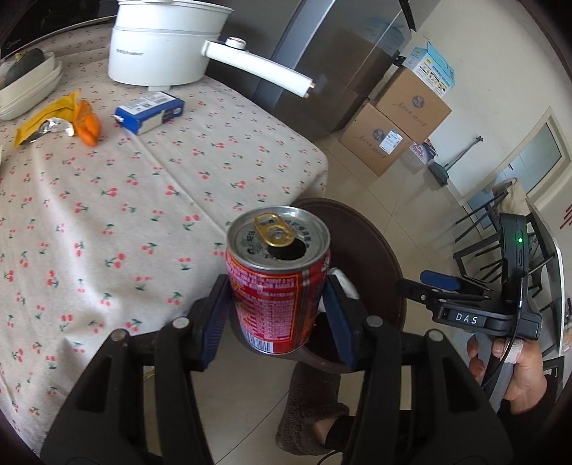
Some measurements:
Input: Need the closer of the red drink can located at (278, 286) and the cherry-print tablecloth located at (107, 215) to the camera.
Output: red drink can
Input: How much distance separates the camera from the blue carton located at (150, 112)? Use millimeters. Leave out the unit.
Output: 224
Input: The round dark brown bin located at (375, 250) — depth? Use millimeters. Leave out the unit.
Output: 370
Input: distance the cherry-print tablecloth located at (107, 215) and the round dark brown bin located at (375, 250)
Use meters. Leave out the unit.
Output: 0.401
